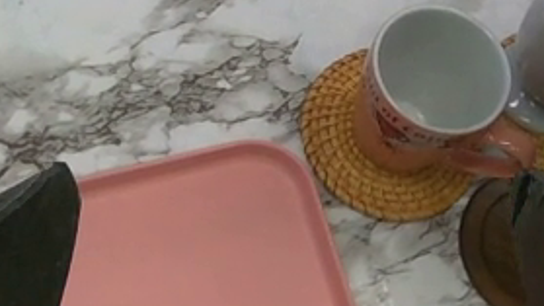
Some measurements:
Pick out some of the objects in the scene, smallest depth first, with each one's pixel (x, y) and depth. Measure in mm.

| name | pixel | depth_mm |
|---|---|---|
| orange mug | [437, 84] | 397 |
| woven round coaster | [326, 115] | 439 |

